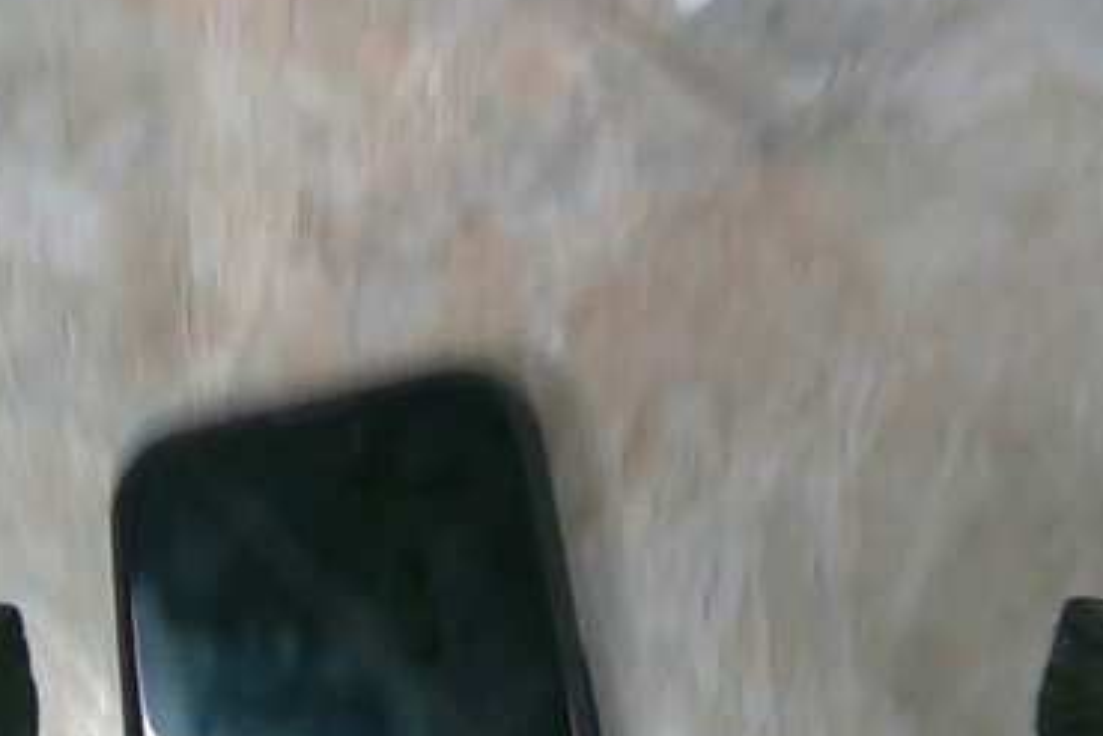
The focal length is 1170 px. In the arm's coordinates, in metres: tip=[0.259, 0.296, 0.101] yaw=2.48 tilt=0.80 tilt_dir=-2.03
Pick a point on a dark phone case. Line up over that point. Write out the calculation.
Dark phone case: at (415, 388)
Going straight down, the gripper lands at: (663, 652)
Gap right in the image: about -0.038 m
Gap up in the image: about 0.042 m
Image right, in the arm's axes = (cos(yaw), sin(yaw)) = (cos(2.48), sin(2.48)) = (-0.789, 0.614)
Image up, in the arm's axes = (-sin(yaw), cos(yaw)) = (-0.614, -0.789)
Move = gap right * image right + gap up * image up = -0.038 * (-0.789, 0.614) + 0.042 * (-0.614, -0.789) = (0.004, -0.056) m
Target = tip + move = (0.259, 0.296) + (0.004, -0.056) = (0.263, 0.240) m
Distance to move = sqrt(0.004^2 + (-0.056)^2) = 0.056 m
Lined up already (within 0.02 m)? 0.056 >= 0.02, so no
